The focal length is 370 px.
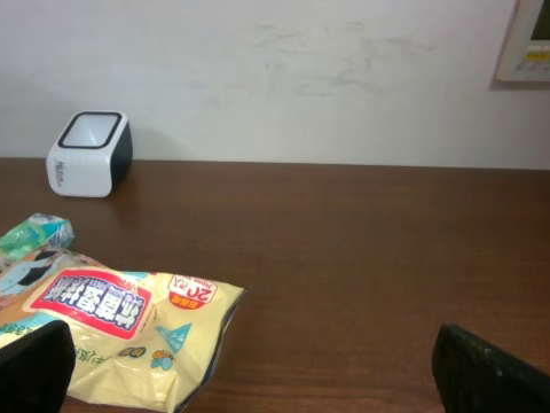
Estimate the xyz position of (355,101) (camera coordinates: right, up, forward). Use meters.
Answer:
(0.125, 0.163, 0.586)

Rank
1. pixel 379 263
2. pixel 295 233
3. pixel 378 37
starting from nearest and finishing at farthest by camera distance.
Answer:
pixel 379 263 < pixel 295 233 < pixel 378 37

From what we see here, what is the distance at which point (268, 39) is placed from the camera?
21.17 inches

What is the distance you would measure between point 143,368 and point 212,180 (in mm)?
357

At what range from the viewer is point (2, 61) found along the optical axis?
54.0 cm

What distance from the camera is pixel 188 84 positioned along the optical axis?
0.566 meters

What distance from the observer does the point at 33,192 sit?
0.508 m

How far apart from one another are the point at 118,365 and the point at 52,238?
0.656ft

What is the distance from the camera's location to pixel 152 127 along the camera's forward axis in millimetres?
599

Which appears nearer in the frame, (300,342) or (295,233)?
(300,342)

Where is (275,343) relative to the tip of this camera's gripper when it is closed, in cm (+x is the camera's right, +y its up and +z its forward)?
(0.7, -7.7, 20.9)

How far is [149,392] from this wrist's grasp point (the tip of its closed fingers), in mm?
178

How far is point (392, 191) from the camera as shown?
1.812ft

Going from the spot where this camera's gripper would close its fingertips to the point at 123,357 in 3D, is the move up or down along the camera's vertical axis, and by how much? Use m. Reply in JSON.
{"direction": "down", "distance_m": 0.067}

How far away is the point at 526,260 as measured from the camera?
1.372 feet

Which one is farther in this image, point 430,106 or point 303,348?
point 430,106

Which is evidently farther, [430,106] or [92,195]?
[430,106]

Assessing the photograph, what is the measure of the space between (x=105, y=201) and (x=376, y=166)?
1.390 feet

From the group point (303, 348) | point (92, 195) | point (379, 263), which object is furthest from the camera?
point (92, 195)

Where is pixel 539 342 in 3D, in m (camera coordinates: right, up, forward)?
(0.218, -0.112, 0.320)

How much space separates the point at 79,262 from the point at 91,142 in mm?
250

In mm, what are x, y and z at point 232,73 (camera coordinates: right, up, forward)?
(-66, 201, 560)

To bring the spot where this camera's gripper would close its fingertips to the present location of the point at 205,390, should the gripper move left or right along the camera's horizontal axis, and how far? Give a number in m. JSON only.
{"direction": "left", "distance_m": 0.044}

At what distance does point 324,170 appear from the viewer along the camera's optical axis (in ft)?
2.002

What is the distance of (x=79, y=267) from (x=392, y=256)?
0.311 metres

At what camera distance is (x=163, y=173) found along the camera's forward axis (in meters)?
0.576

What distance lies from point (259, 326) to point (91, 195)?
0.320 meters
